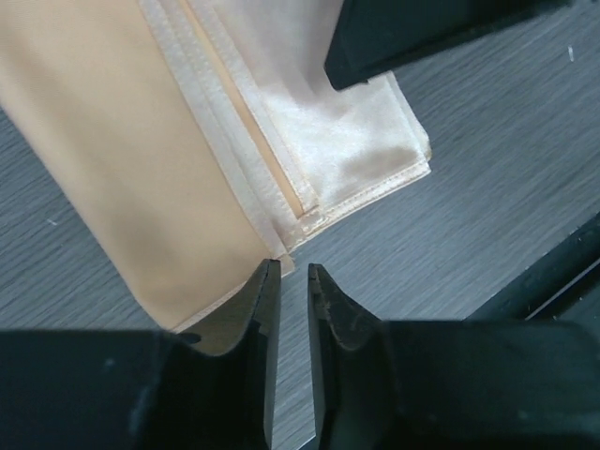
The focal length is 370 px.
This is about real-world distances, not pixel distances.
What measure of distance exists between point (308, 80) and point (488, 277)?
15.6cm

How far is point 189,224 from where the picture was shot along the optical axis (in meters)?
0.17

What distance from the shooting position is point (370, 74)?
132 millimetres

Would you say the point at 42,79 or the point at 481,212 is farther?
the point at 481,212

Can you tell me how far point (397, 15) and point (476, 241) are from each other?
143 mm

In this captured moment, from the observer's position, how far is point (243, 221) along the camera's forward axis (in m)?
0.17

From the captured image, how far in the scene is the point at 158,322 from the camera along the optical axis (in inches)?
6.66

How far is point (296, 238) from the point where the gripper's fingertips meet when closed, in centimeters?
3.0

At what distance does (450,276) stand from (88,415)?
8.34 inches

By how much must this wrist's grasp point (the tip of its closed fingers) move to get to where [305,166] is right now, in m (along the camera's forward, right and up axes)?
(0.027, 0.005, 0.047)

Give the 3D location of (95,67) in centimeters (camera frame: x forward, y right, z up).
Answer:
(15.3, -8.6, 6.7)

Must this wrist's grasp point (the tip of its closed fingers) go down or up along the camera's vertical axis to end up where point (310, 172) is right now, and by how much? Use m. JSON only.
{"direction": "up", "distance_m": 0.044}

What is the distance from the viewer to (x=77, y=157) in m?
0.15

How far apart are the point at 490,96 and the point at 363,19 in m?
0.11

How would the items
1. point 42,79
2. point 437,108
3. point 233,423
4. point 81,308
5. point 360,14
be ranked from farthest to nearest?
point 437,108, point 81,308, point 42,79, point 360,14, point 233,423

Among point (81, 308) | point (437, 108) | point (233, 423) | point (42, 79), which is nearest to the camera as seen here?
point (233, 423)

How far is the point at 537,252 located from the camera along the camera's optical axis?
0.23m

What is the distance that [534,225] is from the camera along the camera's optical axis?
0.22 m

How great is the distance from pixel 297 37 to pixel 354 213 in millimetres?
89

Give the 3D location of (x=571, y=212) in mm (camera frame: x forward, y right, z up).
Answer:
(226, 168, 9)

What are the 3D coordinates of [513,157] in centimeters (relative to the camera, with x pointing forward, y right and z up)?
(21.1, 12.3, 4.0)

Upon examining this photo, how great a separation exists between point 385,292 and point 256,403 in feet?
0.49

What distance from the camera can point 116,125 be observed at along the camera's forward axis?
0.16m

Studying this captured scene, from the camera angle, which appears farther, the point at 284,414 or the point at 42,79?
the point at 284,414

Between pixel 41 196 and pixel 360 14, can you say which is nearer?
pixel 360 14

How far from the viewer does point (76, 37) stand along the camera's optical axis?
150 mm

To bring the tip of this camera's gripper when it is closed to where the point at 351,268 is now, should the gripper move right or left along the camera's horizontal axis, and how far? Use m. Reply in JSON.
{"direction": "right", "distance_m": 0.030}
